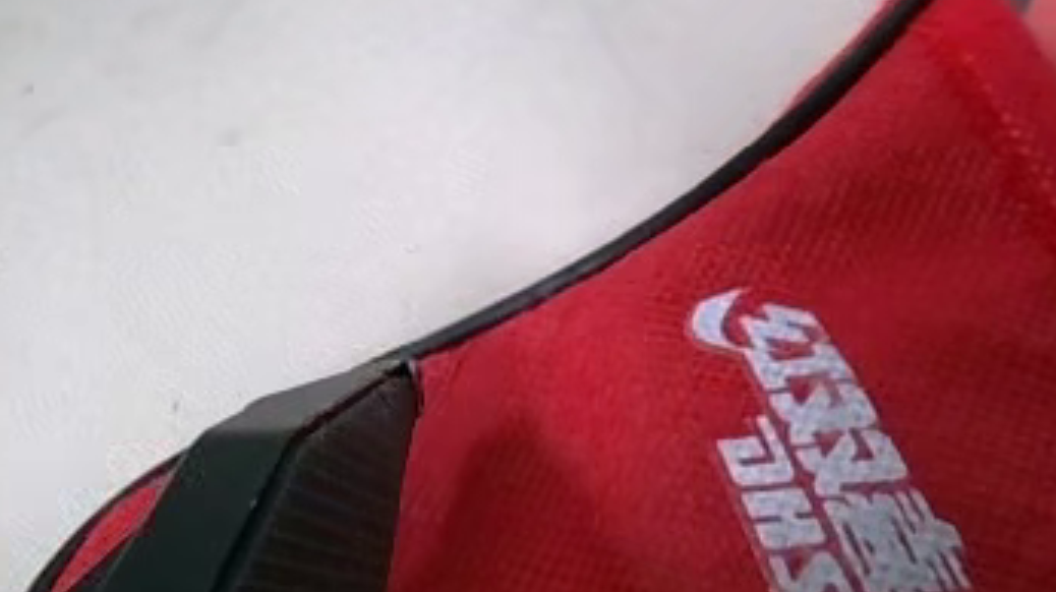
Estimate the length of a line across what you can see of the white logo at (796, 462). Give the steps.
True size ≈ 1.3 cm
Edge pixels: (733, 488), (878, 431)
Size in the image = √((878 − 733)² + (488 − 431)²) = 156 px
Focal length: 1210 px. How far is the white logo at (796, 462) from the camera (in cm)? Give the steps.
Distance from the camera = focal length × true size ÷ size in the image = 1210 × 1.3 ÷ 156 = 10.1 cm
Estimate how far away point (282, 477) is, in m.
0.07
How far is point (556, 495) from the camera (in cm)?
9.8
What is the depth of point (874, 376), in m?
0.11
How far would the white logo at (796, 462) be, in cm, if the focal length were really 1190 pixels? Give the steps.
Distance from the camera = focal length × true size ÷ size in the image = 1190 × 1.3 ÷ 156 = 9.9 cm
